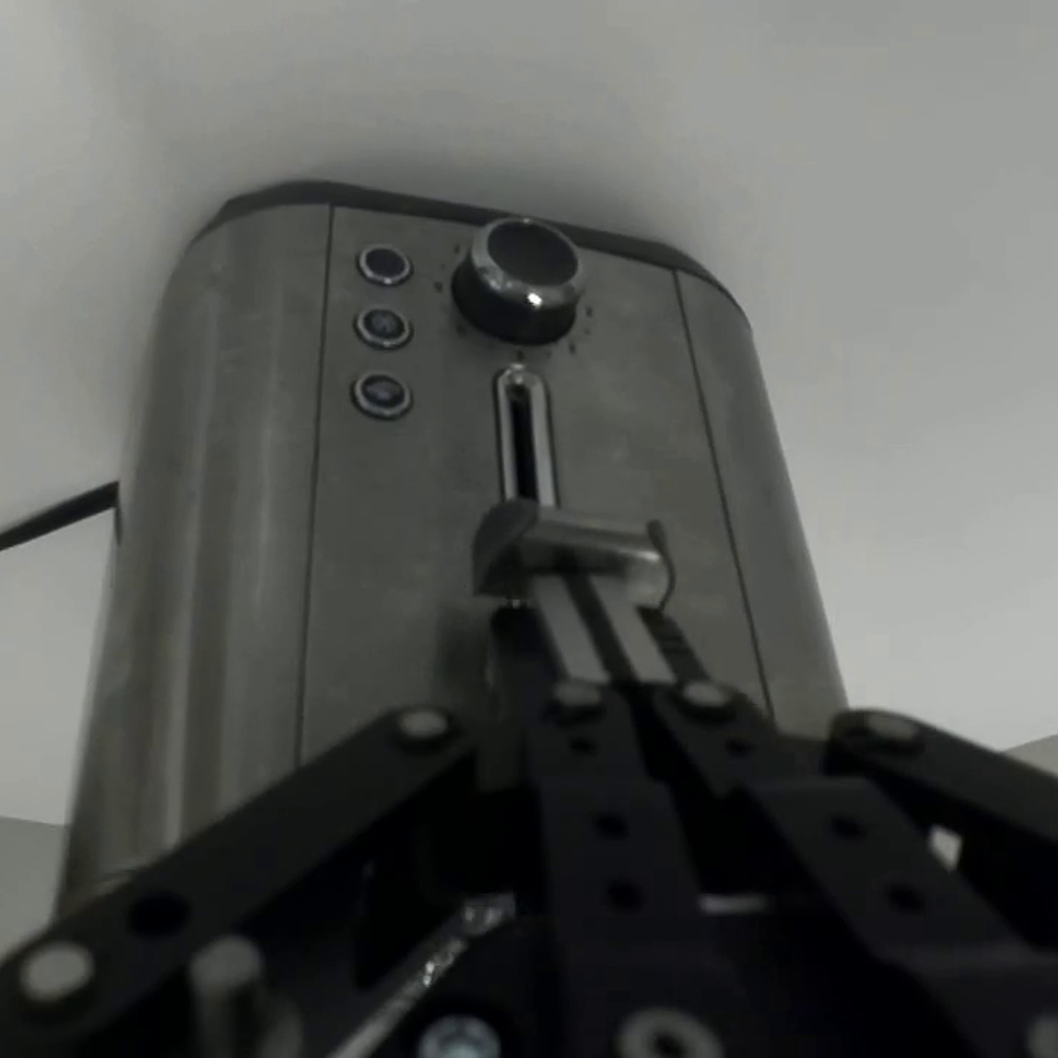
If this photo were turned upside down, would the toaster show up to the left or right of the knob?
right
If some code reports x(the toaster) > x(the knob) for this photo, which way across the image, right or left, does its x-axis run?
left
